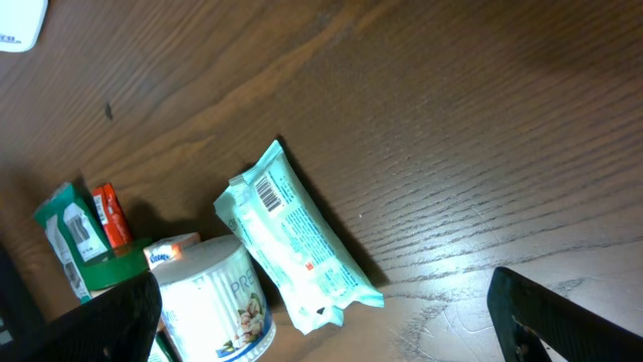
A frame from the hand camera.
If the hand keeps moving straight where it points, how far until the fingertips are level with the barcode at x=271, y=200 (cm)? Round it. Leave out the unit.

13

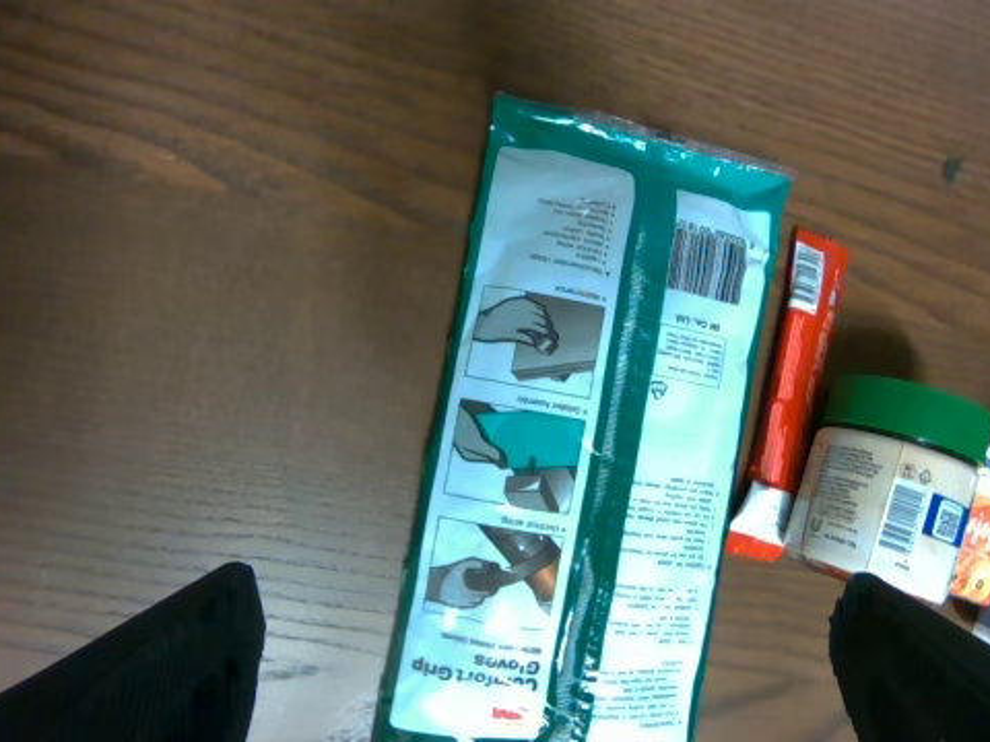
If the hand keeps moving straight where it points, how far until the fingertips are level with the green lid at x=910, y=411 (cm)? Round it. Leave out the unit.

17

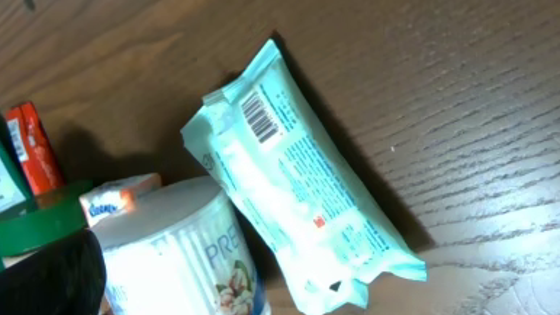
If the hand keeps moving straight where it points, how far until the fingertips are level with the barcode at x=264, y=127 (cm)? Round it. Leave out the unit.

13

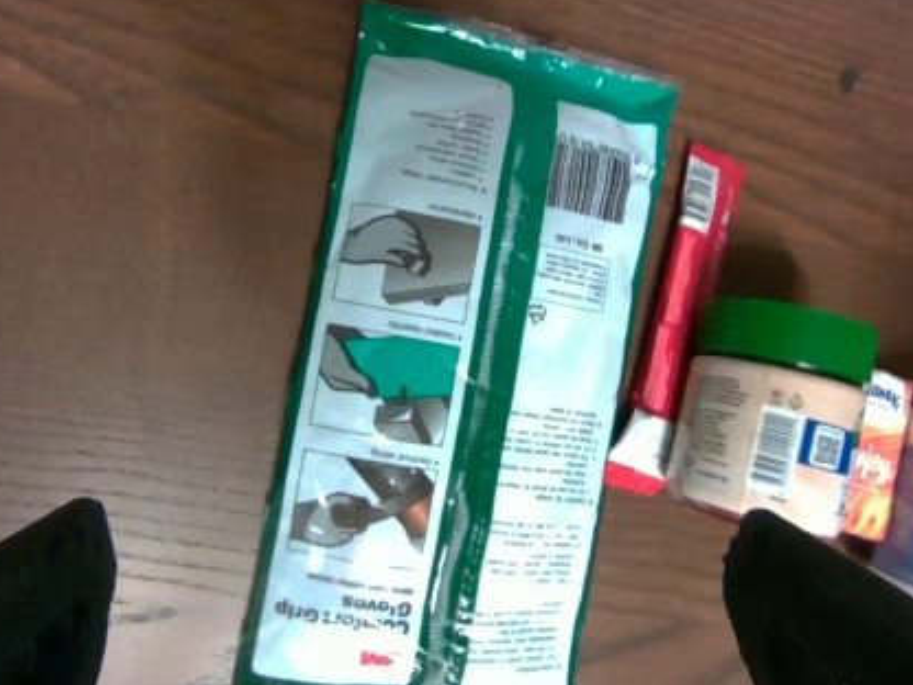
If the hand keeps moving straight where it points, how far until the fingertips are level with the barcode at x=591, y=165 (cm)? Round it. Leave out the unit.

22

